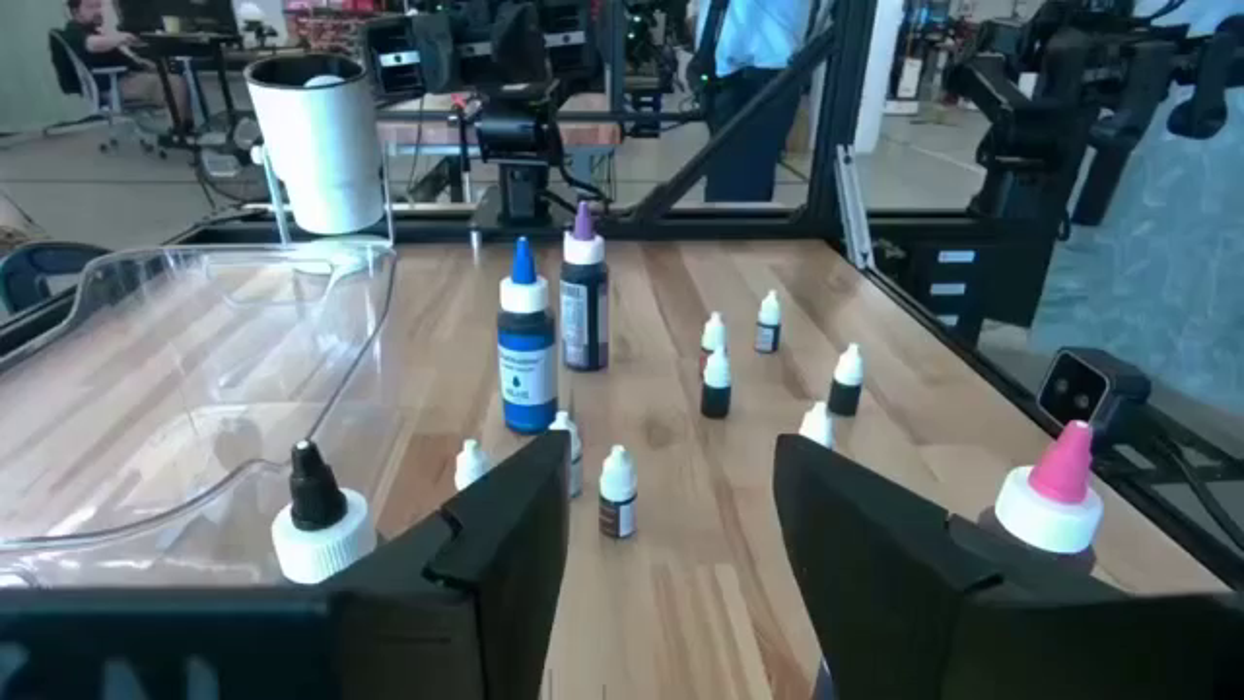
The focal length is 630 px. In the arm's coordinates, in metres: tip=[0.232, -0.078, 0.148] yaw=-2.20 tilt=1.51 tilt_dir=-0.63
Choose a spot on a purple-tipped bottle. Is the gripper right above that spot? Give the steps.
Purple-tipped bottle: at (586, 273)
Going straight down, the gripper lands: below the picture
Offset right in the picture ≈ -0.039 m
Offset up in the picture ≈ 0.328 m
Picture right, in the arm's axes = (cos(yaw), sin(yaw)) = (cos(-2.20), sin(-2.20)) = (-0.589, -0.808)
Picture up, in the arm's axes = (-sin(yaw), cos(yaw)) = (0.808, -0.589)
Move = offset right × picture right + offset up × picture up = -0.039 × (-0.589, -0.808) + 0.328 × (0.808, -0.589) = (0.288, -0.162) m
New position = tip + move = (0.232, -0.078) + (0.288, -0.162) = (0.520, -0.240) m
Length of the move = √(0.288² + (-0.162)²) = 0.330 m
Lined up (within 0.02 m)? 0.330 ≥ 0.02, so no
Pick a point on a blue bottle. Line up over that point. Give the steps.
Blue bottle: at (525, 319)
Going straight down, the gripper lands: below the picture
Offset right in the picture ≈ -0.068 m
Offset up in the picture ≈ 0.246 m
Picture right, in the arm's axes = (cos(yaw), sin(yaw)) = (cos(-2.20), sin(-2.20)) = (-0.589, -0.808)
Picture up, in the arm's axes = (-sin(yaw), cos(yaw)) = (0.808, -0.589)
Move = offset right × picture right + offset up × picture up = -0.068 × (-0.589, -0.808) + 0.246 × (0.808, -0.589) = (0.239, -0.090) m
New position = tip + move = (0.232, -0.078) + (0.239, -0.090) = (0.471, -0.168) m
Length of the move = √(0.239² + (-0.090)²) = 0.255 m
Lined up already (within 0.02 m)? 0.255 ≥ 0.02, so no
